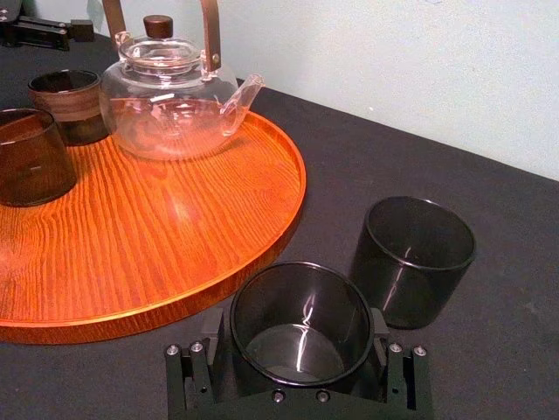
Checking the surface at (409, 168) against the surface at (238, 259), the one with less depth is the surface at (238, 259).
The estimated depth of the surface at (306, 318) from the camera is 7.7 inches.
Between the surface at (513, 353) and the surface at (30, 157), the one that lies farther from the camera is the surface at (30, 157).
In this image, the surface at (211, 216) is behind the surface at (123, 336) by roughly 3.2 inches.
